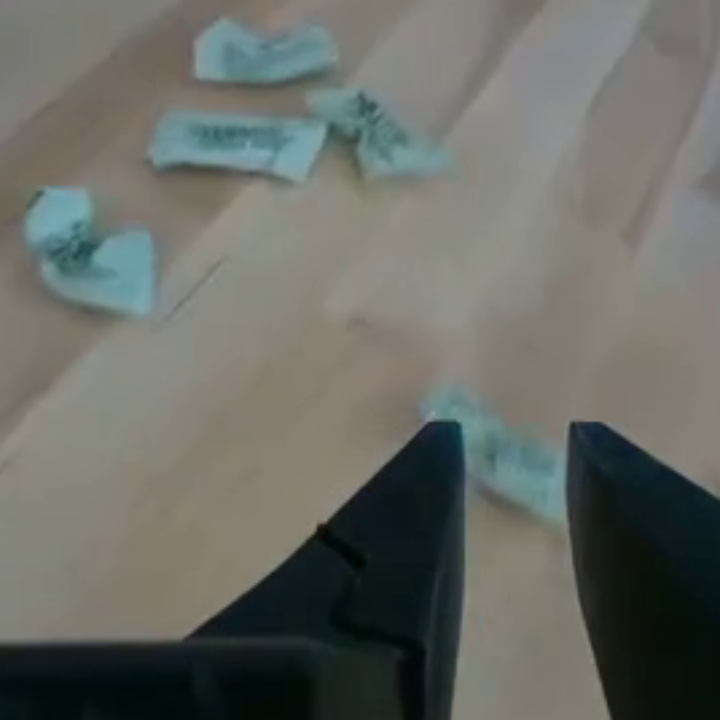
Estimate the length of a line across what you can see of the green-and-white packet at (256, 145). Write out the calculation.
Physical size ≈ 5.6 cm
Edge pixels: (153, 135), (319, 152)
Size in pixels = √((319 - 153)² + (152 - 135)²) = 167 px
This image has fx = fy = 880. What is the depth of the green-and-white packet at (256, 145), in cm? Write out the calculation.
Depth = focal length × physical size / size in pixels = 880 × 5.6 / 167 = 29.5 cm
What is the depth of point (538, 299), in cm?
30.0
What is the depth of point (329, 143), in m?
0.32
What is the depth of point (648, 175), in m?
0.36
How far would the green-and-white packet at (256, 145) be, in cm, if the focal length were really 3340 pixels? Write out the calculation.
Depth = focal length × physical size / size in pixels = 3340 × 5.6 / 167 = 112.0 cm
